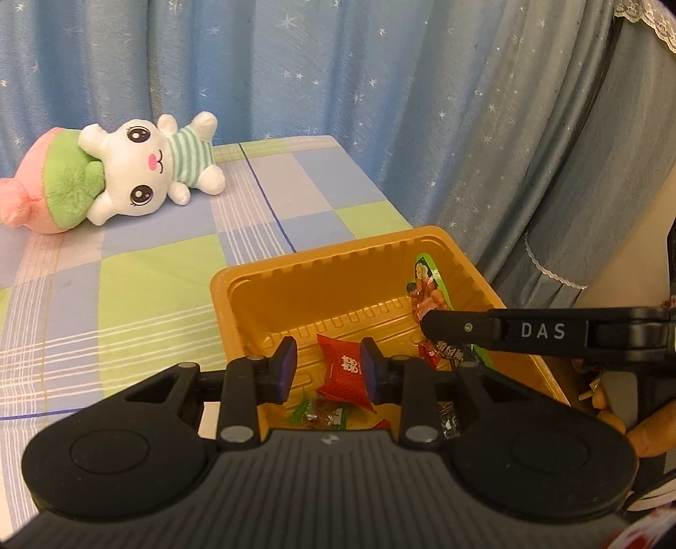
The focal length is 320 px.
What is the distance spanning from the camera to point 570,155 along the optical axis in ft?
2.629

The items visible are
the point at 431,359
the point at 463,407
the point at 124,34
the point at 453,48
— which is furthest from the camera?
the point at 453,48

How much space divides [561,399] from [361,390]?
160 mm

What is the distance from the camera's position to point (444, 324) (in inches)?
6.72

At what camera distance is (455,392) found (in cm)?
8.7

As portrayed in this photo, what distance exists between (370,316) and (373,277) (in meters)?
0.039

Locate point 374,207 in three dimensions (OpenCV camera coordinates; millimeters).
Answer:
(59, -80, 416)

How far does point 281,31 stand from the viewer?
432 millimetres

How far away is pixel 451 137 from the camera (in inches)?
27.01

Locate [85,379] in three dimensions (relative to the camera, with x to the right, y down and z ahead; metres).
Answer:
(-0.217, 0.099, 0.204)

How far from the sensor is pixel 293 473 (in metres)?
0.049

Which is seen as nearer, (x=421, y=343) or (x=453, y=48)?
(x=421, y=343)

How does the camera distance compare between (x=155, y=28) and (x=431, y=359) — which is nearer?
(x=431, y=359)

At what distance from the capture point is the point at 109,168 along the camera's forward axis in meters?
0.291

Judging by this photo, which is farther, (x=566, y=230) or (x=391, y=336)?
(x=566, y=230)

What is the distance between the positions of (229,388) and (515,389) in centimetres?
8.1

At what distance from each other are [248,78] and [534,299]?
1.219 m

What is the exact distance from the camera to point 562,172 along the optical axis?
851 mm

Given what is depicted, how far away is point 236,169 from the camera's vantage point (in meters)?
0.448

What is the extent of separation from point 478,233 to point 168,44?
46.53 inches

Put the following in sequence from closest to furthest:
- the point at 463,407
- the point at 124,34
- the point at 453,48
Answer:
the point at 463,407 → the point at 124,34 → the point at 453,48

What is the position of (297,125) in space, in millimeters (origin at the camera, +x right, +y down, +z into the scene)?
(-64, -277, 570)

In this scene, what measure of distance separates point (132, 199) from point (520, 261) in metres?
1.280
